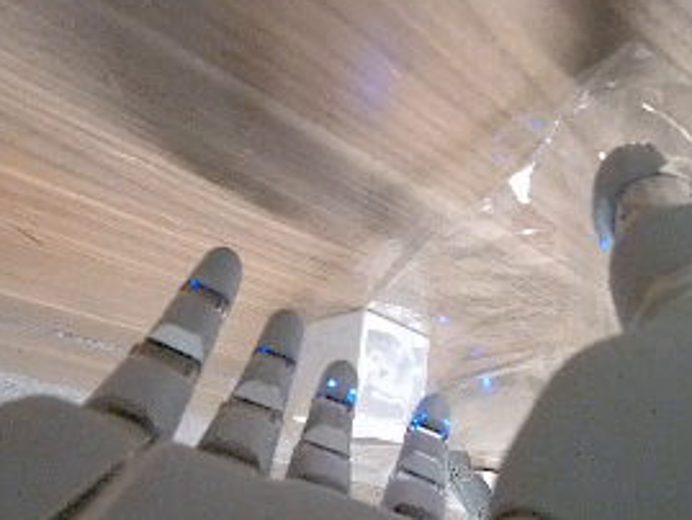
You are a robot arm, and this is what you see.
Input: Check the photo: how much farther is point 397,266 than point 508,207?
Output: About 0.057 meters
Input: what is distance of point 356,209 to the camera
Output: About 0.210 meters
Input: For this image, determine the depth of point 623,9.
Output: About 0.121 meters
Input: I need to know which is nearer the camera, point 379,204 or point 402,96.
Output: Point 402,96
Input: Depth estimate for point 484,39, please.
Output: About 0.134 meters
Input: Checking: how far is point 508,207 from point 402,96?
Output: About 0.059 meters
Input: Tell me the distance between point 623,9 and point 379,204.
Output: About 0.099 meters
